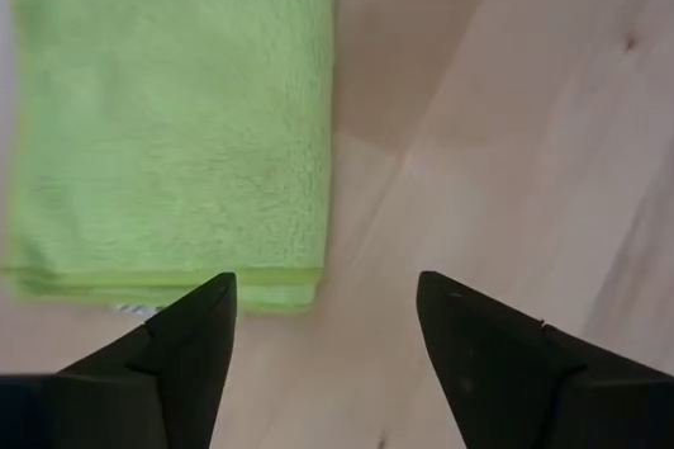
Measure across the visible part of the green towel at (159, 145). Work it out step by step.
Real span ≈ 15.5 cm
Opposite edges: (18, 140), (330, 153)
Span in the image = √((330 - 18)² + (153 - 140)²) = 312 px
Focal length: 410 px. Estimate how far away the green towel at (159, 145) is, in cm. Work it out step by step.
Distance from the camera = focal length × real span / span in the image = 410 × 15.5 / 312 = 20.4 cm
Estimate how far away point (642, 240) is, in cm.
16.6
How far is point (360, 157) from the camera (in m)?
0.185
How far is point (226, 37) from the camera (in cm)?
20.1
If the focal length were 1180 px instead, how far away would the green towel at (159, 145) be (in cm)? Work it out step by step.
Distance from the camera = focal length × real span / span in the image = 1180 × 15.5 / 312 = 58.6 cm
